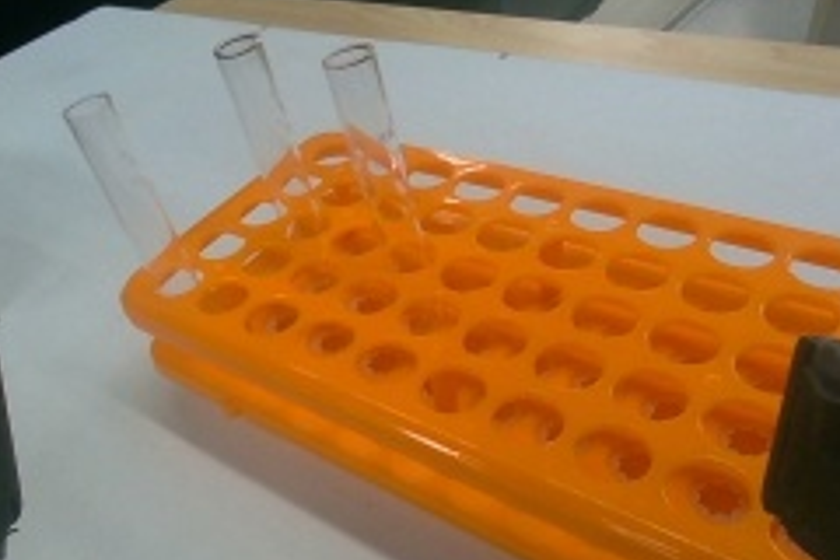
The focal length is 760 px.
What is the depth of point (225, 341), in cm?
23.8
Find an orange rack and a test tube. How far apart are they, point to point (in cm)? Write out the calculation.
Orange rack: at (533, 372), depth ≈ 20.5 cm
Test tube: at (92, 117), depth ≈ 22.2 cm
Offset across the image ≈ 14.5 cm
Depth offset = 22.2 - 20.5 = 1.7 cm
Distance = √(offset across the image² + depth offset²) = √(14.5² + 1.7²) = 14.6 cm
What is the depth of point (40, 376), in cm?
31.7
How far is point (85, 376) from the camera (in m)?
0.312
